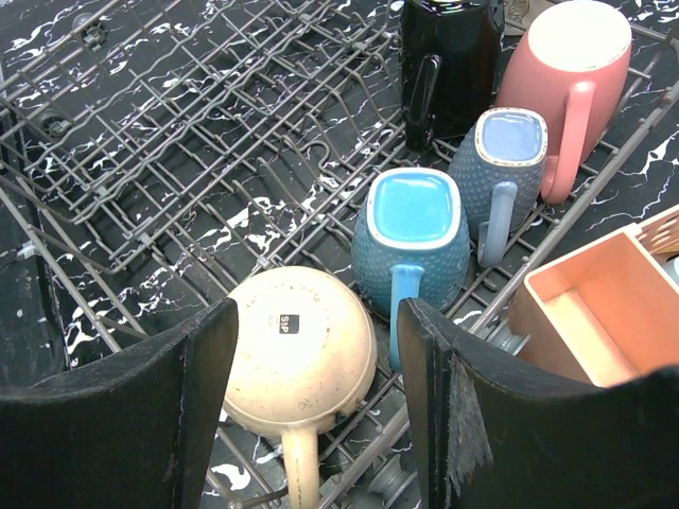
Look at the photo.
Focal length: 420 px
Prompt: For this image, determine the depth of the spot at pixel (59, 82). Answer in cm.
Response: 51.7 cm.

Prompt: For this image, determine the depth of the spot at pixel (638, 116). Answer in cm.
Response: 35.1 cm.

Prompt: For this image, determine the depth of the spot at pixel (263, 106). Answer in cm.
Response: 43.3 cm.

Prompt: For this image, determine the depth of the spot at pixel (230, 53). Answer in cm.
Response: 47.4 cm.

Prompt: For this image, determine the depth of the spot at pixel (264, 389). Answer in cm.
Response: 20.9 cm.

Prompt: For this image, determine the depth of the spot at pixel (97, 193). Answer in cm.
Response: 41.3 cm.

